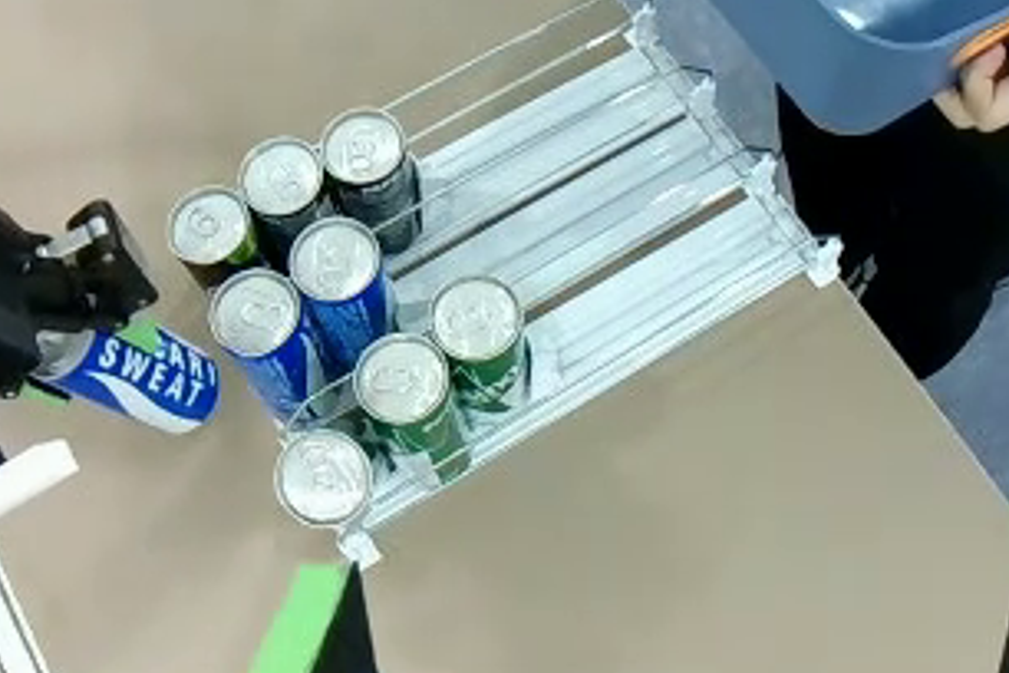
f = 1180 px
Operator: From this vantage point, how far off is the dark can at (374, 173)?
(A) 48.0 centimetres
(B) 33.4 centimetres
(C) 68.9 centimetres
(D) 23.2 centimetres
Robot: C
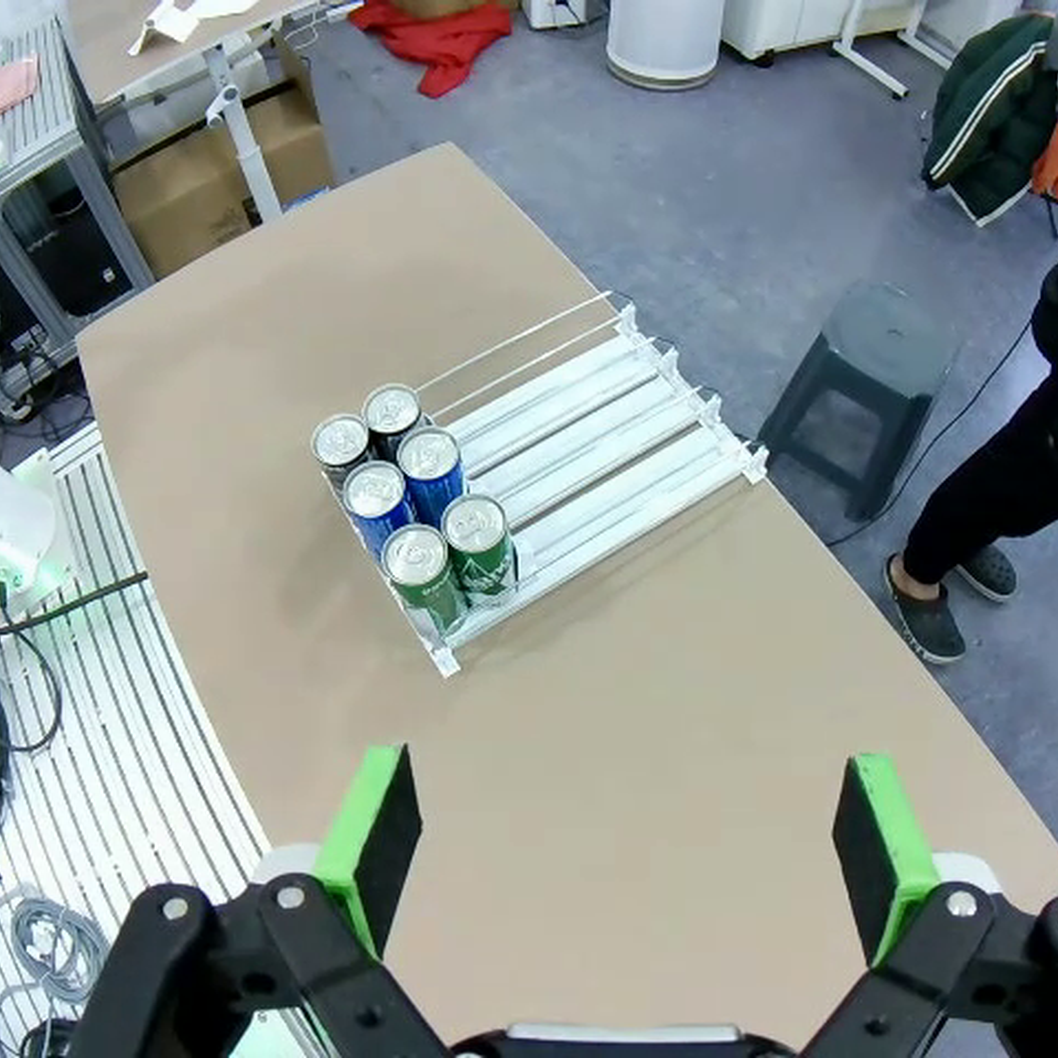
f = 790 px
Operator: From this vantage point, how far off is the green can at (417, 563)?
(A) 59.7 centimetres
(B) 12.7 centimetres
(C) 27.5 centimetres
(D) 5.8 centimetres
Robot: A
